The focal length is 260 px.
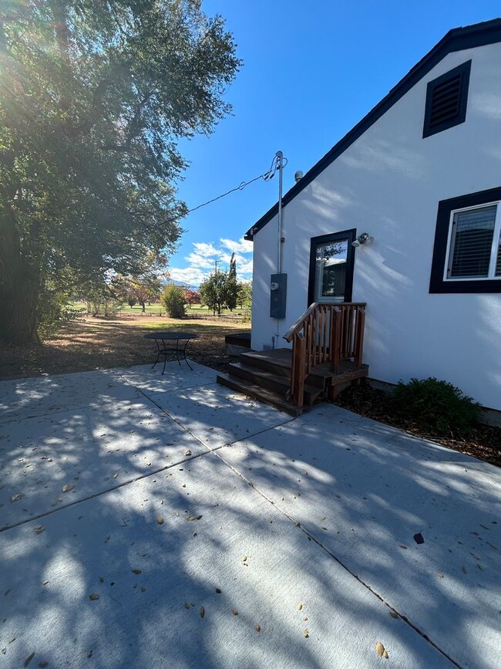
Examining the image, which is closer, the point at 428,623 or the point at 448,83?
the point at 428,623

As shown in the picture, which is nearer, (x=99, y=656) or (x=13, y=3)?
(x=99, y=656)

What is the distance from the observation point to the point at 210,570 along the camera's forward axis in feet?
5.16

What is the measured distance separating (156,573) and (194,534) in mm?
311

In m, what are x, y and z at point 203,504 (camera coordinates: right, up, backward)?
(-0.37, -1.33, -2.07)

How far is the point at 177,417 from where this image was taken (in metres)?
3.55

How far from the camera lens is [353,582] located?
1.52 meters

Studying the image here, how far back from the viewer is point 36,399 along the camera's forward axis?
4.03m

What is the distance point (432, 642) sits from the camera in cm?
125

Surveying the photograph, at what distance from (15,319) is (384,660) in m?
9.46

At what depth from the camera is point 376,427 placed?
11.1 ft

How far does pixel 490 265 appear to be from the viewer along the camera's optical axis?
11.1ft

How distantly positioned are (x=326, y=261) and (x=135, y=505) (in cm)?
500

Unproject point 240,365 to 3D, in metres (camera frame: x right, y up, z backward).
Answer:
(-0.19, -0.61, -5.16)

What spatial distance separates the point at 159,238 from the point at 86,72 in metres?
4.00

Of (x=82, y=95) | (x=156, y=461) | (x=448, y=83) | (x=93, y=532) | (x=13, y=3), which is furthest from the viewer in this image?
(x=82, y=95)

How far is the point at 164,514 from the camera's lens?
1964 mm

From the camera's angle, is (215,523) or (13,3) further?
(13,3)

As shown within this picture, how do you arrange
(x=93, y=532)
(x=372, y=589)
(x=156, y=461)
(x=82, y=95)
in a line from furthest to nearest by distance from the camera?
1. (x=82, y=95)
2. (x=156, y=461)
3. (x=93, y=532)
4. (x=372, y=589)

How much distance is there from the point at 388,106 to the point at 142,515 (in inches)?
246

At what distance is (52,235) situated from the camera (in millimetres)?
6137

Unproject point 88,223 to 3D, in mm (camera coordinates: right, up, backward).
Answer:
(-3828, 2618, -6199)

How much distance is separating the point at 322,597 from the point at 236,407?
2.61 metres
